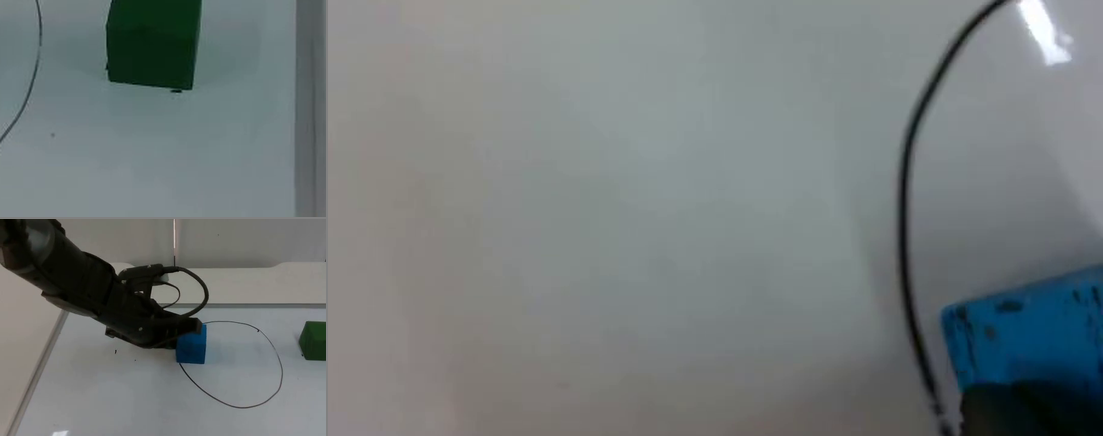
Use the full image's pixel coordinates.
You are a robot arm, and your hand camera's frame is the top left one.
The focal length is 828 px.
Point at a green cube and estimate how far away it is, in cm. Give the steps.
Location: (156, 26)
Edge pixels: (105, 24), (199, 33)
Span in pixels = √((199 - 105)² + (33 - 24)²) = 94 px
Actual span ≈ 5.1 cm
Distance = focal length · actual span / span in pixels = 828 · 5.1 / 94 = 44.9 cm
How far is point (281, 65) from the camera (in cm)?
48.9
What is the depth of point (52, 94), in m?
0.483
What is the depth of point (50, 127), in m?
0.467
